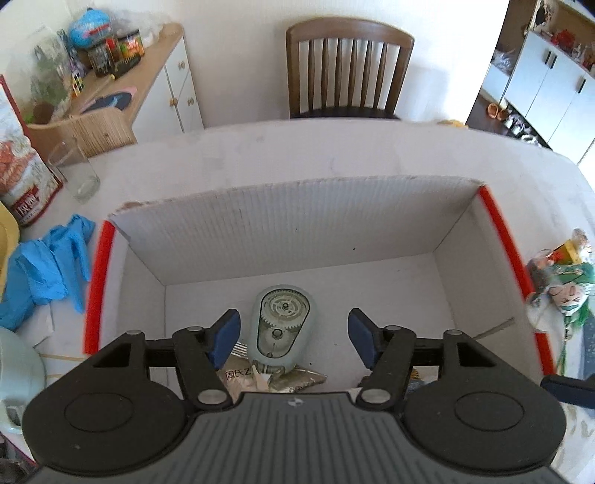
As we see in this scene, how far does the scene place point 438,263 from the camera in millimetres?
257

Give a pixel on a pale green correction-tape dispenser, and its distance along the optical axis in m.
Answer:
(282, 327), 0.198 m

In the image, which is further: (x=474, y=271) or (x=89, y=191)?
(x=89, y=191)

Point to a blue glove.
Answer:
(45,268)

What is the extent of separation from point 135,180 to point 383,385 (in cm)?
37.2

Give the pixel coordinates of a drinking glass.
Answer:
(78,171)

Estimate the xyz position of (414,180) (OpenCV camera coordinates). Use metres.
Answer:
(0.081, -0.047, 0.174)

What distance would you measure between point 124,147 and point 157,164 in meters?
0.09

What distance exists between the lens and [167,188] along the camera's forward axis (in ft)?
1.02

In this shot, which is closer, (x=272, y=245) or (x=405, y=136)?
(x=272, y=245)

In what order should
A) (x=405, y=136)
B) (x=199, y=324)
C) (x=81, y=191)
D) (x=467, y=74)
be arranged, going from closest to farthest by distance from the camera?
(x=199, y=324)
(x=81, y=191)
(x=405, y=136)
(x=467, y=74)

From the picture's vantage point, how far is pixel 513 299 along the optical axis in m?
0.15

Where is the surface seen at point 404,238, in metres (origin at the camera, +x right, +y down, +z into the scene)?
(0.096, -0.009, 0.233)

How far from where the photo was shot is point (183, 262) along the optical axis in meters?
0.22

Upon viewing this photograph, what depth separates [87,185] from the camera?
0.30 metres

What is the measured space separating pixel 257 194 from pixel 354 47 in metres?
0.93

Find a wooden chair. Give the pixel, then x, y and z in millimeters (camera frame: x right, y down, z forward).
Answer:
[346, 70], at (187, -646, 854)

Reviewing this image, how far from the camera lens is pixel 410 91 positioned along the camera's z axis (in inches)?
39.74

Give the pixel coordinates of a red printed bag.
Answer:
(22, 175)

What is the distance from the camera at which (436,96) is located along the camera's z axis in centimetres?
103.4

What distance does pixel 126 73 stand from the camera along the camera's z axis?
0.47m

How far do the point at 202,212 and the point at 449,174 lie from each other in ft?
1.07

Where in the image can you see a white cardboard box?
(290, 223)
